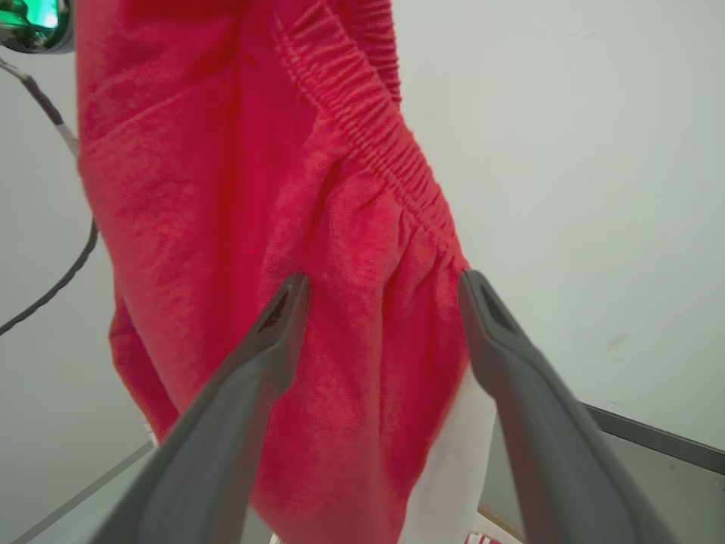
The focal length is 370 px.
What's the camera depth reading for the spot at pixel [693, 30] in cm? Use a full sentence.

The range from the camera to the spot at pixel [693, 30] is 34.4 centimeters.

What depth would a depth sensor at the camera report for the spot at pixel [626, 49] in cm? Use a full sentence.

The depth at the spot at pixel [626, 49] is 37.8 centimeters.

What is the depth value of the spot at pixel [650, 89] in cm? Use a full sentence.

The camera sees the spot at pixel [650, 89] at a depth of 38.1 centimeters.

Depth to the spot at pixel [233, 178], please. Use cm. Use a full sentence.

The spot at pixel [233, 178] lies at roughly 12.9 centimeters from the camera.

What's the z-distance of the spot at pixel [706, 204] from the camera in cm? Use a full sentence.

The distance from the camera to the spot at pixel [706, 204] is 39.2 centimeters.

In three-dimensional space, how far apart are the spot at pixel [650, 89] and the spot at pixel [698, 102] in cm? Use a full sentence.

Measured point to point, the spot at pixel [650, 89] and the spot at pixel [698, 102] are 4.7 centimeters apart.

